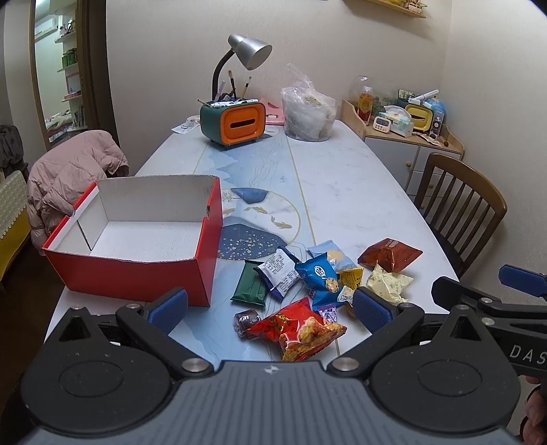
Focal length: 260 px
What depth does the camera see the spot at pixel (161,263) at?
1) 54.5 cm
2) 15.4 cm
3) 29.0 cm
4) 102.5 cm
3)
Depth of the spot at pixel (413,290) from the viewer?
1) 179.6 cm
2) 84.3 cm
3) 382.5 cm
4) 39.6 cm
4)
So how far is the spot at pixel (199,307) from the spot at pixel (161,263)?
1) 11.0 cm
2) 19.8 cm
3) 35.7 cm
1)
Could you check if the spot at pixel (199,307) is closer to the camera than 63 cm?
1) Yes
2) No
1)
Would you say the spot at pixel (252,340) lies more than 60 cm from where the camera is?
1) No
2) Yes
1)
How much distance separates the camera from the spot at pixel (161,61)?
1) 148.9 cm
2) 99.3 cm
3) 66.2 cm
2)
